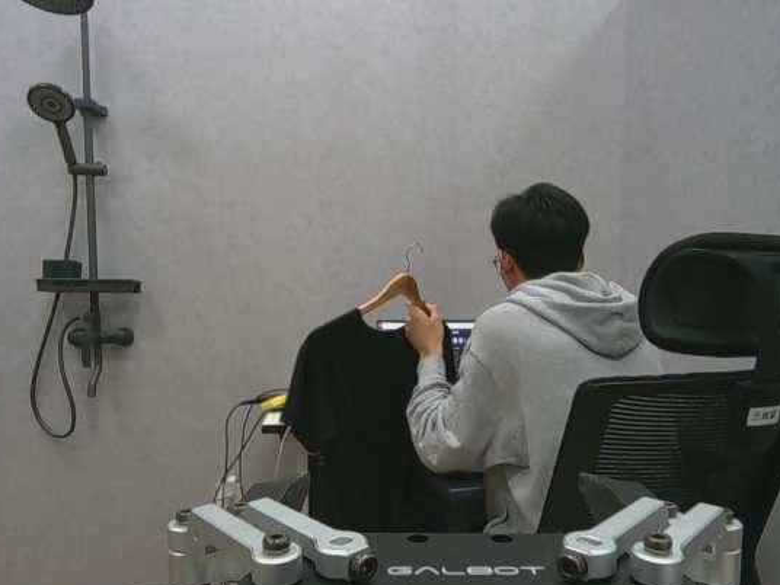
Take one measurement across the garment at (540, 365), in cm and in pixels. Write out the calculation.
Actual size ≈ 44.0 cm
Endpoints: (459, 469), (607, 281)
Size in the image = sqrt((607 - 459)^2 + (469 - 281)^2) = 239 px
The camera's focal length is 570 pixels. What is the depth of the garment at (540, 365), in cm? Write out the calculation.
Depth = focal length * actual size / size in the image = 570 * 44.0 / 239 = 104.9 cm
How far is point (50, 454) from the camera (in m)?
1.863
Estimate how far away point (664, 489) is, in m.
0.866
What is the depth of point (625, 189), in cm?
204.0
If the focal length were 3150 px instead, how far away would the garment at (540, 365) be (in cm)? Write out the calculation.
Depth = focal length * actual size / size in the image = 3150 * 44.0 / 239 = 579.9 cm
